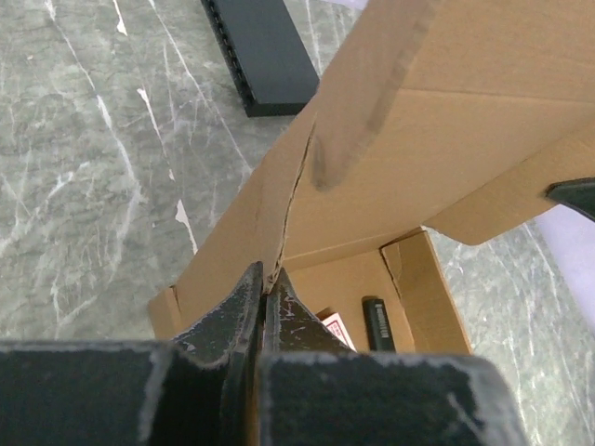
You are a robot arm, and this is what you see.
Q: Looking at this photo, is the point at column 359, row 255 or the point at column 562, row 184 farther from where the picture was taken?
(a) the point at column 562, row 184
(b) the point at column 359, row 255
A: b
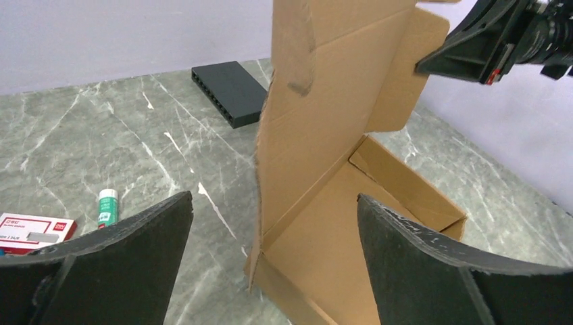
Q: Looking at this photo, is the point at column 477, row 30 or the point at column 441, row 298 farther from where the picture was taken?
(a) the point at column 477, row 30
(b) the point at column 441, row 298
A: a
